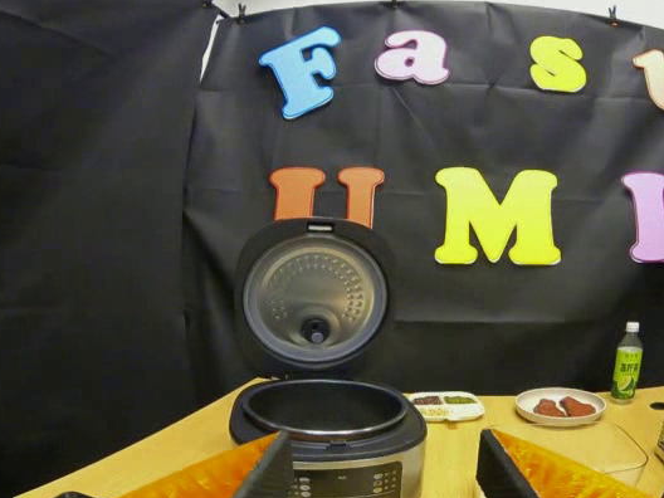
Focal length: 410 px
Euclidean distance the surface at (540,371) to the rice cooker at pixel (335,448) ... 0.750 m
camera depth of the rice cooker at pixel (335,448) ... 0.342 m
distance between the surface at (191,255) and the surface at (437,376) ... 0.776 m
relative depth the surface at (214,138) wrt the surface at (567,195) ... 0.218 m
the surface at (214,138)–the surface at (193,10) distance ... 0.558 m
Euclidean the surface at (516,350)–the surface at (567,195) ... 0.489 m
the surface at (437,376)-the surface at (191,255) closer to camera ... the surface at (437,376)
